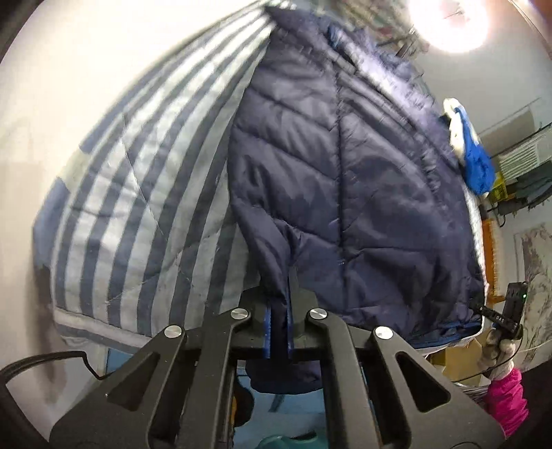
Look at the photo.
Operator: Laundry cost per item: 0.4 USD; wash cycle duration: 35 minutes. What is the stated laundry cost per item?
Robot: 0.4 USD per item.
Operator: Camera distance of the spot at (156, 322), in centimeters?
Robot: 10.5
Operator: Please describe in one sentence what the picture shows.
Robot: A wide-angle view shows a black gripper at the edge of a dark navy piece of fabric spread over striped bedding, with a hand and a pink sleeve visible at the right.
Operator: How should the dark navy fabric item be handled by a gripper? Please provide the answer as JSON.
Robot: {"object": "dark navy fabric item", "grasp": "pinch the near edge gently between the jaws", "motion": "lift slowly and keep the fabric taut", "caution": "avoid catching the bedding underneath"}
